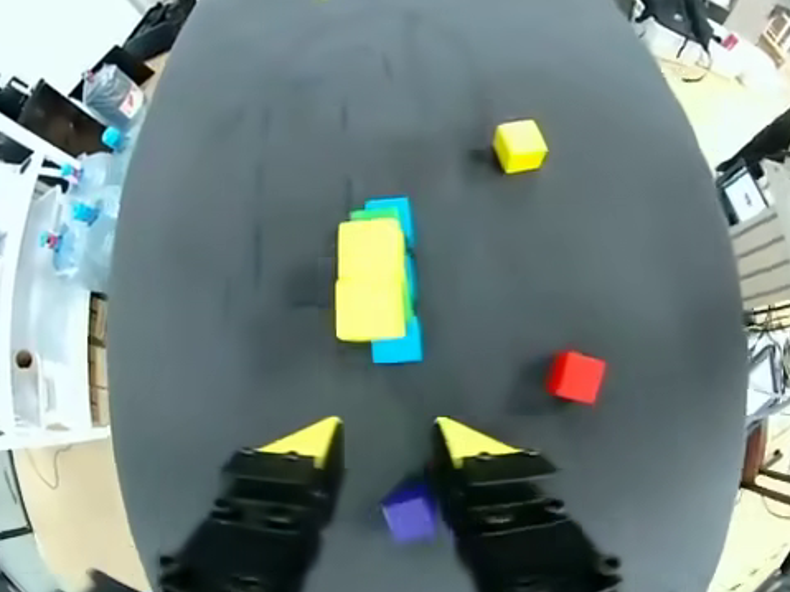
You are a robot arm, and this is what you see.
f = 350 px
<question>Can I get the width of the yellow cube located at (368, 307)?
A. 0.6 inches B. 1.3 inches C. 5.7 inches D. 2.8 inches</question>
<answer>B. 1.3 inches</answer>
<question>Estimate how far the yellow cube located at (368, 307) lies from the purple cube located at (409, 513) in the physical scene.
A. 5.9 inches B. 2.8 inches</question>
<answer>A. 5.9 inches</answer>
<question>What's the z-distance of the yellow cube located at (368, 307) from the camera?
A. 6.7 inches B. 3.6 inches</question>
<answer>A. 6.7 inches</answer>
